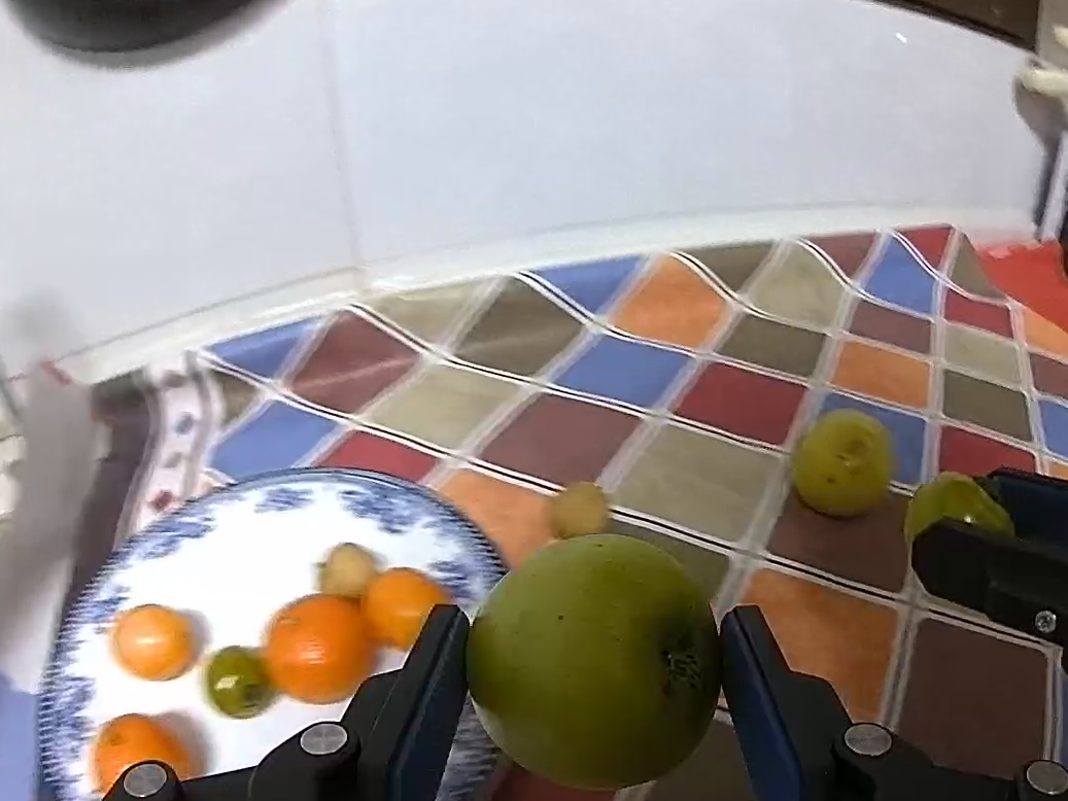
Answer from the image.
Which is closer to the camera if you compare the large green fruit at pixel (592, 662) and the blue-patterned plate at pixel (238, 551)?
The large green fruit
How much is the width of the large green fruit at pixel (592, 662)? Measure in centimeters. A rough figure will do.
About 4 cm
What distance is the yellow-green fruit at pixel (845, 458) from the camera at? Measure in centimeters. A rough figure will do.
About 26 cm
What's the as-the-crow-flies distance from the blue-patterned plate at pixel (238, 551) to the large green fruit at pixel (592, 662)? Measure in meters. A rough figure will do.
About 0.24 m
